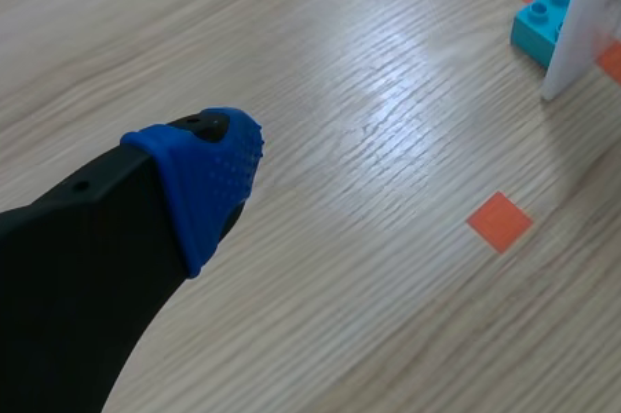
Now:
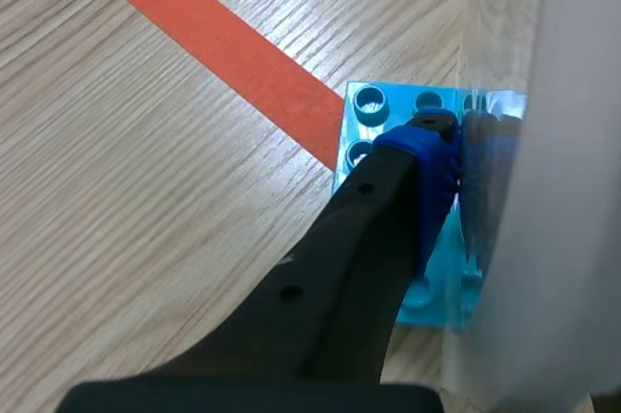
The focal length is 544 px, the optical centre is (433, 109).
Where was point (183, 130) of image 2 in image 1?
out of view
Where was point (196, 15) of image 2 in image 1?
out of view
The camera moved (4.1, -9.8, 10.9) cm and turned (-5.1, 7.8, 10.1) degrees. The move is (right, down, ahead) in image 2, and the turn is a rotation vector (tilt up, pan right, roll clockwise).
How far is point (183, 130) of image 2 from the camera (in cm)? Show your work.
In image 1: out of view, so can't triangulate
Depth: about 17.7 cm
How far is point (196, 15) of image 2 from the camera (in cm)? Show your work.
In image 1: out of view, so can't triangulate
Depth: about 19.5 cm
